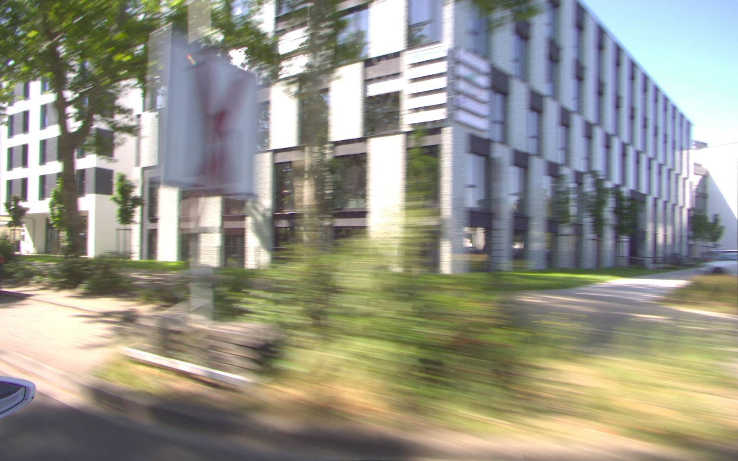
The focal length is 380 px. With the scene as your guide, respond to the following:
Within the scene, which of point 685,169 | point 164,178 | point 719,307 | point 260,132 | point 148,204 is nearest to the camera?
point 164,178

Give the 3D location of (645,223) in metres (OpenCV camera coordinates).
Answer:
(27.55, -1.37, 37.73)

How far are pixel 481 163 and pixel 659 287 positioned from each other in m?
10.1

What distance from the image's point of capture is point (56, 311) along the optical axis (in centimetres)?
749

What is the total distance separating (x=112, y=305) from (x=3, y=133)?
45054mm

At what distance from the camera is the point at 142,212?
1067 inches

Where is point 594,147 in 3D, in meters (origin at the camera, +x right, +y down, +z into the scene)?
(16.90, -6.49, 28.28)

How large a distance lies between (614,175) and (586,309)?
93.8 ft

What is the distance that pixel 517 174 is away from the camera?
21.3 metres

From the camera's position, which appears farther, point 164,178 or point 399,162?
point 399,162

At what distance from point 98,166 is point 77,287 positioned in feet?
83.1

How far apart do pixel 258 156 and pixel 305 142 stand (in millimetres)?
1144

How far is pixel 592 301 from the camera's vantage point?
8.84 metres

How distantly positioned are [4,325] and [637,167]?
44503 millimetres

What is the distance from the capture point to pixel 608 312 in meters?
7.55

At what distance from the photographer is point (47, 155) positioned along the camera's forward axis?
3435 cm

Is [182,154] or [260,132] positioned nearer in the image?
[182,154]

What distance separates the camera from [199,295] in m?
6.94

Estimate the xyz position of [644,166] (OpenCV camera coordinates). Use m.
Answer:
(26.80, -6.63, 36.77)

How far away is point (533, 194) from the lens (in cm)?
2190

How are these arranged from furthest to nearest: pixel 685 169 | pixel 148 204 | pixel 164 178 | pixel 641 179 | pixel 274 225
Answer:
pixel 685 169
pixel 641 179
pixel 148 204
pixel 274 225
pixel 164 178

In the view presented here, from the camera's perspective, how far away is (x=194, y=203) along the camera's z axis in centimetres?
404
